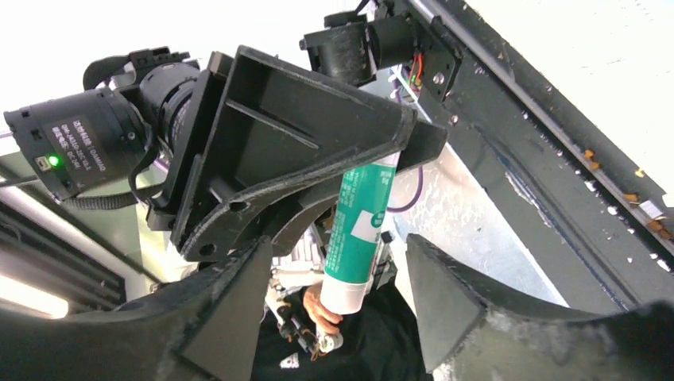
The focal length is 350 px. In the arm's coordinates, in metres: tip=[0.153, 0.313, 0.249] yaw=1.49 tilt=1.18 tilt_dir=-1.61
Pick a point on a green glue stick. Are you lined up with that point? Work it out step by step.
Green glue stick: at (366, 180)
Where the gripper would land if lowered vertically: right of the picture
Gap right in the picture: about 0.000 m
Gap up in the picture: about 0.033 m
Picture right, in the arm's axes = (cos(yaw), sin(yaw)) = (cos(1.49), sin(1.49)) = (0.081, 0.997)
Picture up, in the arm's axes = (-sin(yaw), cos(yaw)) = (-0.997, 0.081)
Move = gap right * picture right + gap up * picture up = 0.000 * (0.081, 0.997) + 0.033 * (-0.997, 0.081) = (-0.033, 0.003) m
Goal = tip + move = (0.153, 0.313) + (-0.033, 0.003) = (0.120, 0.316) m
Length of the move = sqrt((-0.033)^2 + 0.003^2) = 0.033 m
Lined up (within 0.02 m)? 0.033 >= 0.02, so no
